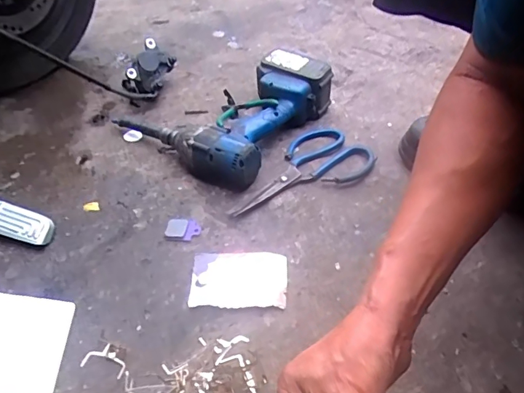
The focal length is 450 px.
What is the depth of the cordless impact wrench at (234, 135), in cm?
66.7
